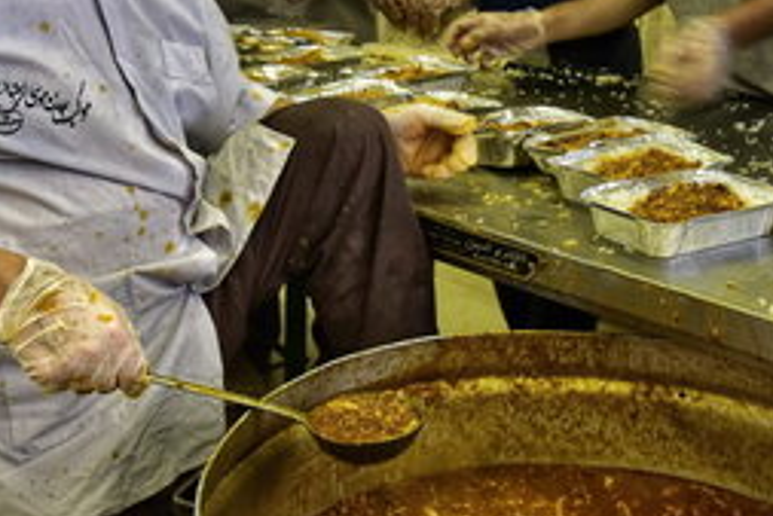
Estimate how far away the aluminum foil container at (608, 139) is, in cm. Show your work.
Edge pixels: (525, 153), (676, 127)
True span ≈ 29.1 cm
Apparent span = √((676 - 525)² + (153 - 127)²) = 153 px
Focal length ≈ 1190 px
Distance = focal length × true span / apparent span = 1190 × 29.1 / 153 = 226.3 cm
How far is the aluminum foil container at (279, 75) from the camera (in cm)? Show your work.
Edge pixels: (246, 76), (315, 76)
True span ≈ 16.9 cm
Apparent span = 315 - 246 = 69 px
Distance = focal length × true span / apparent span = 1190 × 16.9 / 69 = 291.5 cm
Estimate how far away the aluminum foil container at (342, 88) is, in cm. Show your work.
Edge pixels: (293, 91), (411, 99)
True span ≈ 26.5 cm
Apparent span = √((411 - 293)² + (99 - 91)²) = 118 px
Distance = focal length × true span / apparent span = 1190 × 26.5 / 118 = 267.2 cm
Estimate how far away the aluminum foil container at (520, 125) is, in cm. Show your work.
Edge pixels: (478, 123), (588, 120)
True span ≈ 21.5 cm
Apparent span = √((588 - 478)² + (123 - 120)²) = 110 px
Distance = focal length × true span / apparent span = 1190 × 21.5 / 110 = 232.6 cm
